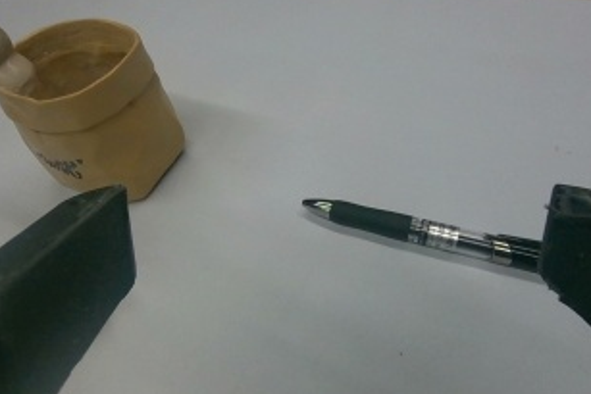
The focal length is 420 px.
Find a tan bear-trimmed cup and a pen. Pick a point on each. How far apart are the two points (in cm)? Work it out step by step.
Tan bear-trimmed cup: pixel (97, 122), depth ~ 19.2 cm
Pen: pixel (513, 252), depth ~ 17.6 cm
Difference across the image ~ 19.2 cm
Depth difference = 19.2 - 17.6 = 1.6 cm
Straight-line distance = sqrt(difference across the image**2 + depth difference**2) = sqrt(19.2**2 + 1.6**2) = 19.3 cm
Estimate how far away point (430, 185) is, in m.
0.215
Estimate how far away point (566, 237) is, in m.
0.076
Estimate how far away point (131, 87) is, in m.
0.198
